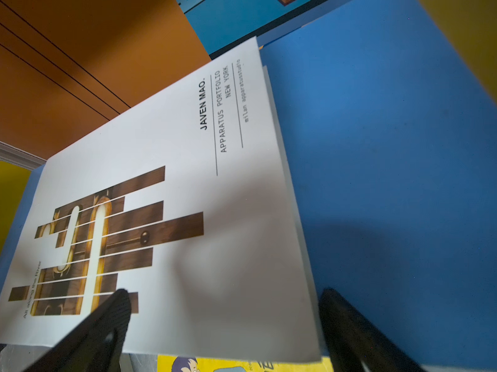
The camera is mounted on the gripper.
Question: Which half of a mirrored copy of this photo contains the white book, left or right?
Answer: right

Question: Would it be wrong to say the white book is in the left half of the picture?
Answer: no

